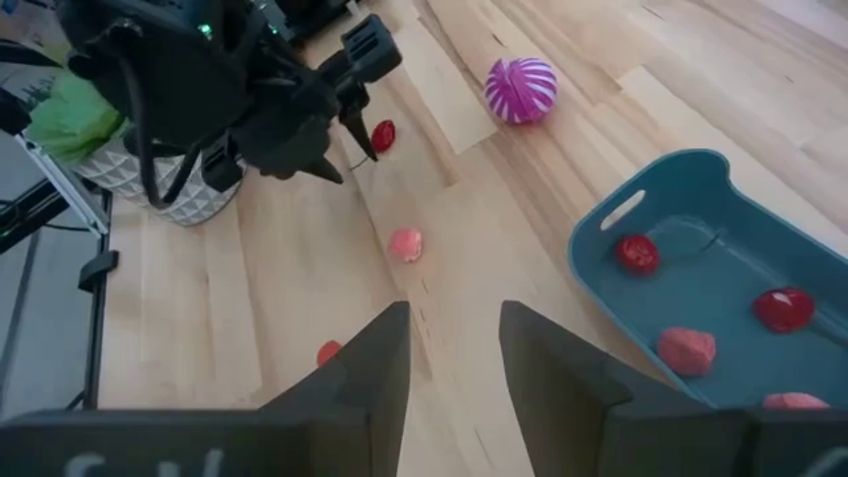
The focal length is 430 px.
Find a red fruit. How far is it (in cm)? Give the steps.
Pixel: (785, 305)
Endpoints: (783, 288), (783, 331)
Size in the image = 331 − 288 = 43 px
True size ≈ 2.3 cm
Distance from the camera = focal length × true size / size in the image = 430 × 2.3 / 43 = 23.0 cm
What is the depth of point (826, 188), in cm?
25.5
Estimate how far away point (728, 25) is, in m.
0.327
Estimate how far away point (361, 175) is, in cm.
41.5
